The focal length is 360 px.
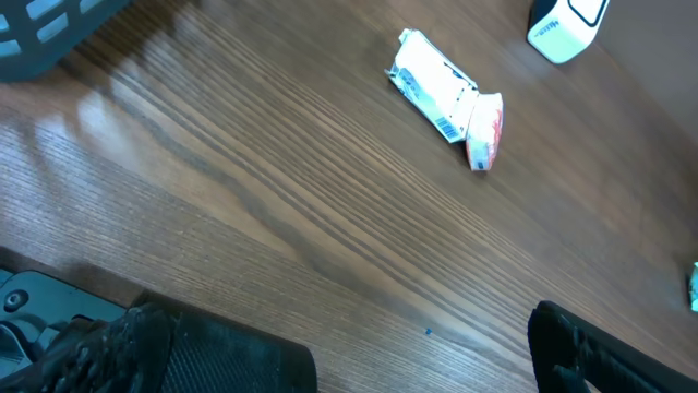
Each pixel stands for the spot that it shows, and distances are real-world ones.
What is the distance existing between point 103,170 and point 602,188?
644mm

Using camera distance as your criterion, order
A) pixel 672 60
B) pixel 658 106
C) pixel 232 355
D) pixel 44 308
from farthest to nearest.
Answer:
pixel 658 106 > pixel 672 60 > pixel 44 308 > pixel 232 355

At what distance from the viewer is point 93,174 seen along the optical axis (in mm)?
239

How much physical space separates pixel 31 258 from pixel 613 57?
918mm

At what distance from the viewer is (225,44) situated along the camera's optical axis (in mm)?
309

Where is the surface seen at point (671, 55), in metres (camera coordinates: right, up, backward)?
(0.603, 0.267, -0.659)

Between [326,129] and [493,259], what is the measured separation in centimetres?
23.5

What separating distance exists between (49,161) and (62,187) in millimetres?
19

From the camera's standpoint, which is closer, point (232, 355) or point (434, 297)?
point (232, 355)

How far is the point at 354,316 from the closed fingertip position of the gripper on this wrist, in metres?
0.219

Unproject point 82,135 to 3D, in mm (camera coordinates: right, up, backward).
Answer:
(-185, 42, -242)

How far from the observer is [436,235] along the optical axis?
0.367 m

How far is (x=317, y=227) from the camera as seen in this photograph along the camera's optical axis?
30.7 centimetres

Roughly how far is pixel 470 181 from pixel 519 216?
0.280ft

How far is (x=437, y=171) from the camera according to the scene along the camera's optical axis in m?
0.390

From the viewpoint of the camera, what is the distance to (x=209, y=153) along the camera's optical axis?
0.916 ft

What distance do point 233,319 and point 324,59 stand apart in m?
0.255

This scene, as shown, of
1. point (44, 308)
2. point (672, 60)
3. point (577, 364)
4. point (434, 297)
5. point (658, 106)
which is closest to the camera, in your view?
point (577, 364)

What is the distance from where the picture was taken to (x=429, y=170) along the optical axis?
0.384 m

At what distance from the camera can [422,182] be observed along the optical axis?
376 mm

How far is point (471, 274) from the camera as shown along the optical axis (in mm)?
377

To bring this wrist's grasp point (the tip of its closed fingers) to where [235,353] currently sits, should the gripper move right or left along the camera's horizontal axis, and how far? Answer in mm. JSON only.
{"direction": "left", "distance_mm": 36}

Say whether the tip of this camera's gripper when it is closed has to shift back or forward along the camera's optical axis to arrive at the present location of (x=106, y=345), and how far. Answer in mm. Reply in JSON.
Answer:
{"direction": "back", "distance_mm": 26}

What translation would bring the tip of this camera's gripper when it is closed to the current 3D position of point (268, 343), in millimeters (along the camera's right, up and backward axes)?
(-27, -17, -26)

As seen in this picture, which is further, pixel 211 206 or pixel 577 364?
pixel 211 206

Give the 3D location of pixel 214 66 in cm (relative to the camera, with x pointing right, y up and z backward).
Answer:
(-11.5, 11.1, -29.9)
